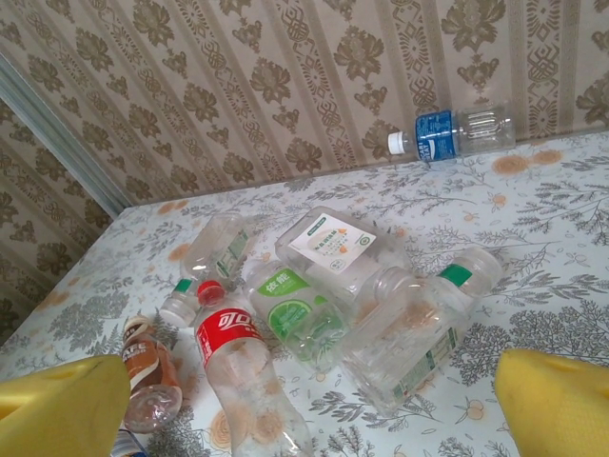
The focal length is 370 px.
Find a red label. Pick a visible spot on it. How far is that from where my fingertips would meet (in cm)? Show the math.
Where the fingertips would meet: at (311, 369), depth ≈ 9.3 cm
Red label: at (229, 324), depth ≈ 36.0 cm
Forward = object depth − fingertip depth = 36.0 − 9.3 = 26.7 cm
Right of the fingertips ≈ -7.6 cm
Down from the fingertips ≈ 5.8 cm
Distance = √(forward² + right² + down²) = √(26.7² + (-7.6)² + 5.8²) = 28.4 cm
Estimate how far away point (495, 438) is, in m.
0.26
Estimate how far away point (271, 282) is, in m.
0.39
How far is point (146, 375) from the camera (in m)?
0.35
